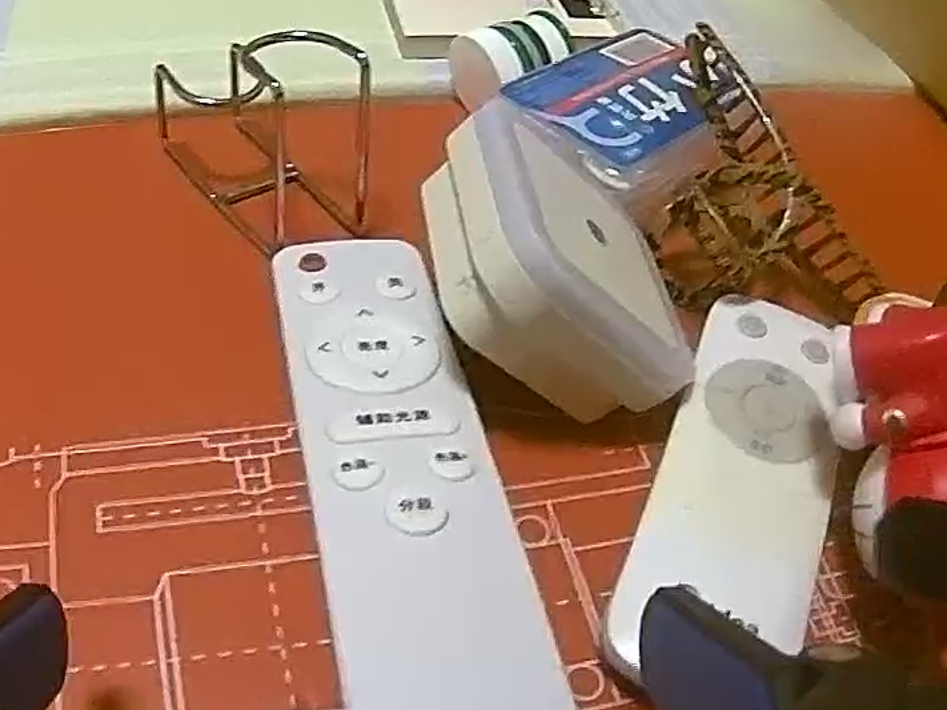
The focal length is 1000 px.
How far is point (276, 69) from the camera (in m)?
0.325
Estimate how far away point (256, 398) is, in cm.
23.2
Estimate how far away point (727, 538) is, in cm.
19.4
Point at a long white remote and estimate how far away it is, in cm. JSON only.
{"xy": [452, 674], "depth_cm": 16.5}
